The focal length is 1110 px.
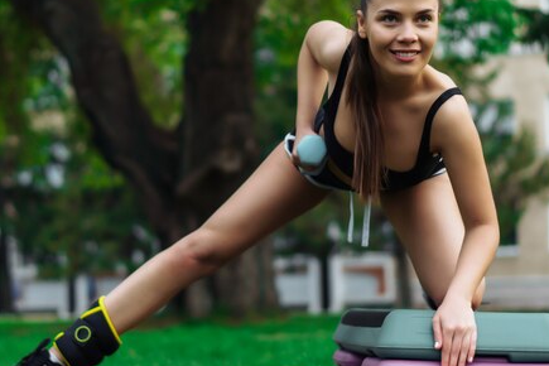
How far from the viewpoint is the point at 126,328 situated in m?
5.16

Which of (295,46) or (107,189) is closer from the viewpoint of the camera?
(295,46)

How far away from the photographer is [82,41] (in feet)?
47.5

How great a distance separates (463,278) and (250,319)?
34.2 ft

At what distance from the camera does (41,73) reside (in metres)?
18.5

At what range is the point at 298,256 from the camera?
29546 mm

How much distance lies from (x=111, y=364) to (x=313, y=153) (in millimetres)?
3816

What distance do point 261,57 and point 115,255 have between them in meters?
7.16

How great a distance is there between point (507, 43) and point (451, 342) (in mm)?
8775

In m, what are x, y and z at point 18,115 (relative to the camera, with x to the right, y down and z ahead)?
(-3.90, -1.03, 16.87)

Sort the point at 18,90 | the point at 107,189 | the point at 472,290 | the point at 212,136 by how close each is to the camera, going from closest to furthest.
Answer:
1. the point at 472,290
2. the point at 212,136
3. the point at 18,90
4. the point at 107,189

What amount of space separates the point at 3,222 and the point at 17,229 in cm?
52

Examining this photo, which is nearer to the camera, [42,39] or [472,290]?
[472,290]

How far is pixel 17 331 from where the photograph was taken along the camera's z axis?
14628 mm

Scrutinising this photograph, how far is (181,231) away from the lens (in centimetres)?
1453

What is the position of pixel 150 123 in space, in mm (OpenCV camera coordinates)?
(-1669, -809, 14967)

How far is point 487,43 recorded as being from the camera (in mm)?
12552

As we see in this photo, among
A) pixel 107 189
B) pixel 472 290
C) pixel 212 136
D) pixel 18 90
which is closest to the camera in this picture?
pixel 472 290

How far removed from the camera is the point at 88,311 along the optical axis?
203 inches

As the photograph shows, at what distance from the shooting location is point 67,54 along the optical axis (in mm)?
14459

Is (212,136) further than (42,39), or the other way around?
(42,39)

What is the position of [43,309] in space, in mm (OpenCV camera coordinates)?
(-7252, 3982, 34849)

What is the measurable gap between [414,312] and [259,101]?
18.8 m
